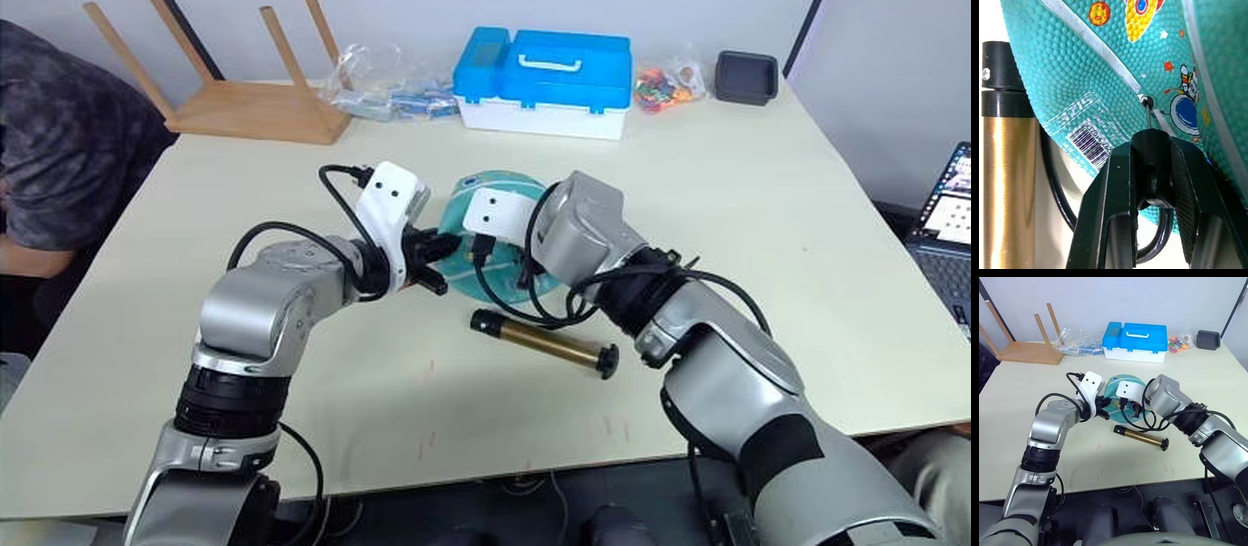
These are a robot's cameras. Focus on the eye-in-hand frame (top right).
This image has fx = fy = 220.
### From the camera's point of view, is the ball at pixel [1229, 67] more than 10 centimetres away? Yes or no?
no

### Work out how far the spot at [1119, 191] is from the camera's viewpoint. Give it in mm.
64 millimetres

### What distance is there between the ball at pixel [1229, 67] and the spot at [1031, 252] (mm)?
167 millimetres

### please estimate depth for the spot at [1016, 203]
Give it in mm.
143 millimetres

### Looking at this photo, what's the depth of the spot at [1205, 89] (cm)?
6.3 centimetres

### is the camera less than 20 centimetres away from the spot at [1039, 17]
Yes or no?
yes

